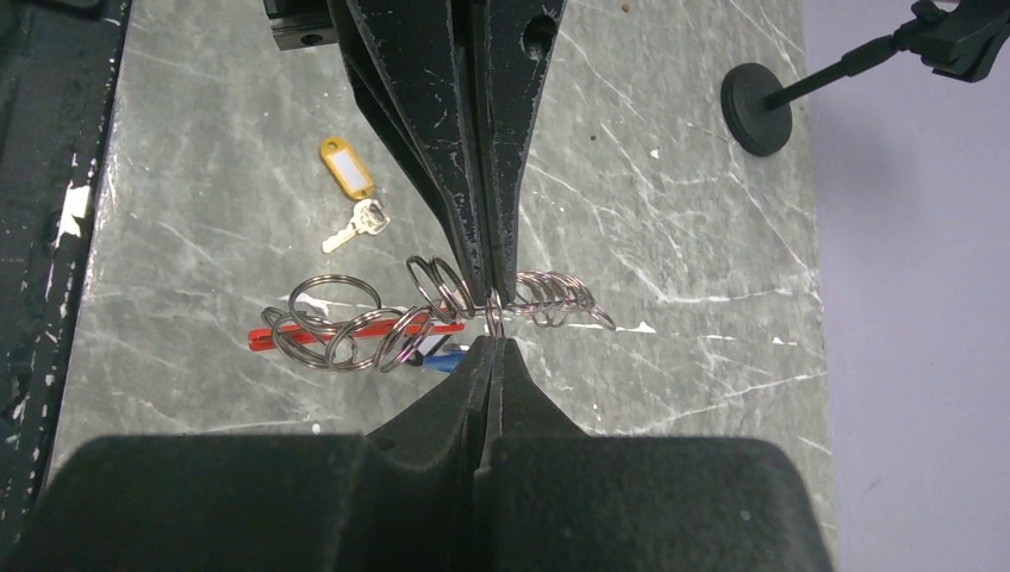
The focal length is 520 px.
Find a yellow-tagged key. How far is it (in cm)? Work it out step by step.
Position in the image: (345, 166)
Edge pixels: (327, 140), (367, 196)
Span in the image = √((367 - 327)² + (196 - 140)²) = 69 px
True span ≈ 4.8 cm
Distance from the camera = focal length · true span / span in the image = 520 · 4.8 / 69 = 36.2 cm
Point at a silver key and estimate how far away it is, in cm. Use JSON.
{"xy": [369, 219], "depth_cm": 37.2}
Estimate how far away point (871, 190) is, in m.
0.601
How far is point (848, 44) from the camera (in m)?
0.644
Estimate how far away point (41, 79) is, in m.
0.292
